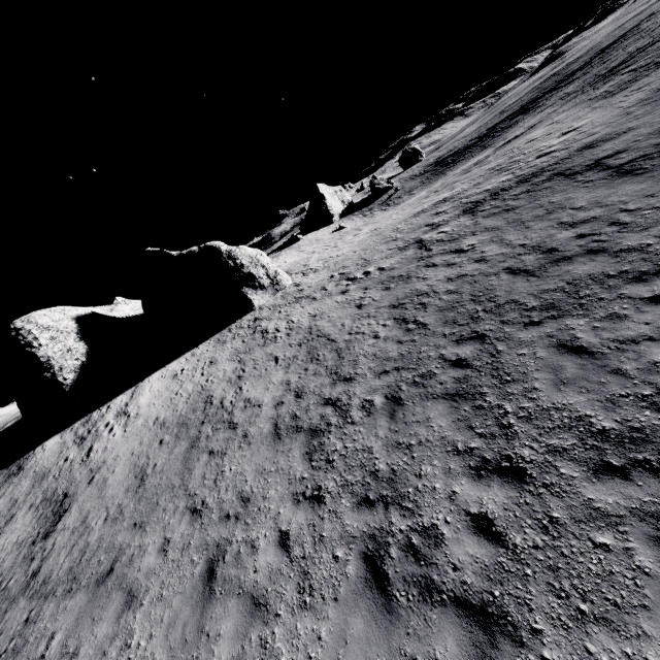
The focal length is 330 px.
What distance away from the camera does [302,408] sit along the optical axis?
10836 mm

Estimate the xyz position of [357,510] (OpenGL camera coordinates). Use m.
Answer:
(0.55, -3.66, -6.67)

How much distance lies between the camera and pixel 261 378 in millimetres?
14406

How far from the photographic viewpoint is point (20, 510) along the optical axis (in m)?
14.7

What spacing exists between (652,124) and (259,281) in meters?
22.3

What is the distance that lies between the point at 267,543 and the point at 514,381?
252 inches

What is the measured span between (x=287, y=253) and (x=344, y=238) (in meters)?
13.1

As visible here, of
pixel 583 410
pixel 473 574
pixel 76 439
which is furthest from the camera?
pixel 76 439

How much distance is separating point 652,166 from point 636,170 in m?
0.40

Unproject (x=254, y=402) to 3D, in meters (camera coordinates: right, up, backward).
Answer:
(-2.98, -2.86, -12.96)

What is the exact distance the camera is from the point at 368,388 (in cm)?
987

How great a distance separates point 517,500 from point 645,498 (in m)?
1.54

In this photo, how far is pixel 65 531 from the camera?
12008 mm

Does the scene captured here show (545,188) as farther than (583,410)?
Yes

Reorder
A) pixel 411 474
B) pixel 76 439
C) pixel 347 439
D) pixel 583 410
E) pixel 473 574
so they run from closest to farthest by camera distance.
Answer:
pixel 473 574
pixel 583 410
pixel 411 474
pixel 347 439
pixel 76 439

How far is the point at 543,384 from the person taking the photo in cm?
662

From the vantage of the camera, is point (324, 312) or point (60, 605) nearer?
point (60, 605)

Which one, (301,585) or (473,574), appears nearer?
(473,574)

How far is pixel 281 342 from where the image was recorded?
1678cm

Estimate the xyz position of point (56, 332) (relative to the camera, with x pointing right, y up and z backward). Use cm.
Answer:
(-1723, -16, -2077)

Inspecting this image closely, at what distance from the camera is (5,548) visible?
1288 cm

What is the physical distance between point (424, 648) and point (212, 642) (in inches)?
160

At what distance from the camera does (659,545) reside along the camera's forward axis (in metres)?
3.94
